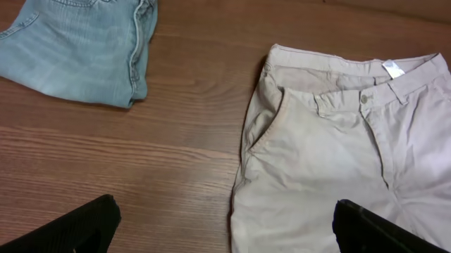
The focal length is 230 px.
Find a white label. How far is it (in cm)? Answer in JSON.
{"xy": [390, 68], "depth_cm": 47.4}
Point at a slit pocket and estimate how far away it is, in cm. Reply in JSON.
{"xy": [264, 133], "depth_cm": 34.1}
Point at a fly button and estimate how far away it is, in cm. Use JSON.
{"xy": [364, 100], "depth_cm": 42.9}
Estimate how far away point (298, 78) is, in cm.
42.8
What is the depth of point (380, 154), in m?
0.399
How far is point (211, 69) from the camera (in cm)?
41.9
